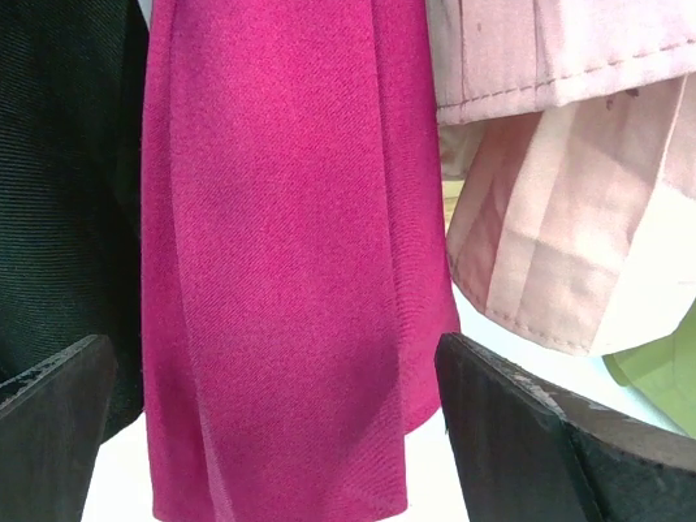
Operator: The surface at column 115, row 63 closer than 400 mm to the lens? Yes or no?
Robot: yes
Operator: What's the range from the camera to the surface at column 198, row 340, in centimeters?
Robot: It's roughly 13.8 cm from the lens.
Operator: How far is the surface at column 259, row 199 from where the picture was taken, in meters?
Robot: That's 0.129 m.
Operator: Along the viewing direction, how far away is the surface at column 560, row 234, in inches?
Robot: 6.7 in.
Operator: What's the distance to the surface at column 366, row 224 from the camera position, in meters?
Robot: About 0.139 m from the camera.
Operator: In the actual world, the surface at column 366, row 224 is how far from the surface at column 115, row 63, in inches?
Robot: They're about 3.9 in apart.
